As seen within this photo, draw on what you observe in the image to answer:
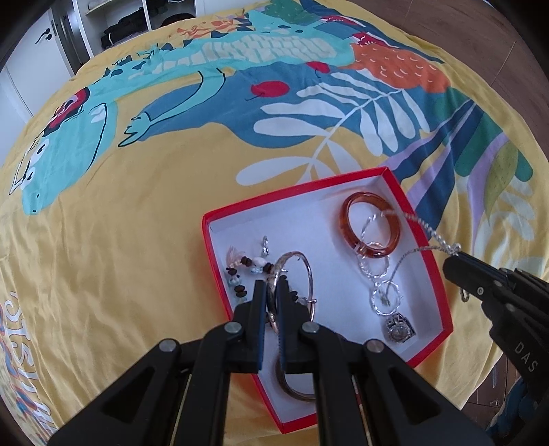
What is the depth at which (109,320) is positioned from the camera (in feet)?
0.55

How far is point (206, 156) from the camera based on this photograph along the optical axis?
23.1 cm

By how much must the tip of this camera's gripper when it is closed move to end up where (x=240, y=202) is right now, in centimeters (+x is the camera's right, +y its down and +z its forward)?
(-2.6, -5.9, 4.6)

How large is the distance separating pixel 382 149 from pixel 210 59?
383 millimetres

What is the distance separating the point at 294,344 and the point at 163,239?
0.589ft

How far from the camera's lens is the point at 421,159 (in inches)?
9.64

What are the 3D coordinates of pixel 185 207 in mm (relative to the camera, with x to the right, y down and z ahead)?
(-93, -26, 211)

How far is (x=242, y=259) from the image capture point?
0.18 meters

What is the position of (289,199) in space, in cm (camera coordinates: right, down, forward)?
(1.7, -3.1, 20.0)

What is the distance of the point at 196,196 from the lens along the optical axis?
21.5cm

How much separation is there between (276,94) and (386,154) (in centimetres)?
19.2

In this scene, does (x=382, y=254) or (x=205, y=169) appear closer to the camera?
(x=382, y=254)

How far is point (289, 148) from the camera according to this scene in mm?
243

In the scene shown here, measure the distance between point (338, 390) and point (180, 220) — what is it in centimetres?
20.5

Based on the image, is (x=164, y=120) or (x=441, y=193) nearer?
(x=441, y=193)

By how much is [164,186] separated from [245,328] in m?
0.20

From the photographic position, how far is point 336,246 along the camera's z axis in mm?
209

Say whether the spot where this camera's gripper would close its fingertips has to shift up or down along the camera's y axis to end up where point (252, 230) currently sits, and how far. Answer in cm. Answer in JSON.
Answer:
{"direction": "up", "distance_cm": 3.6}

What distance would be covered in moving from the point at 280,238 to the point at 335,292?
0.251 ft

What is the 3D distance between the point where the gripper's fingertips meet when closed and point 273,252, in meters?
0.07

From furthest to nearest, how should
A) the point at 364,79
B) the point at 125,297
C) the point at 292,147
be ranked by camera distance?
the point at 364,79, the point at 292,147, the point at 125,297

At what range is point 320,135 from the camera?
0.26m

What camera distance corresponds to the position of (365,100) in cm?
28.9

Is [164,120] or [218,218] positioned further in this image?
[164,120]

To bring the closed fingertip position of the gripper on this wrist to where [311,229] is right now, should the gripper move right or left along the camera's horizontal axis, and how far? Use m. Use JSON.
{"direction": "right", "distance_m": 0.040}

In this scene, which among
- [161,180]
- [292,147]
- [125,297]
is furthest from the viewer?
[292,147]

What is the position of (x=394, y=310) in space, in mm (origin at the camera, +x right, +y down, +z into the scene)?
(132, 85, 187)
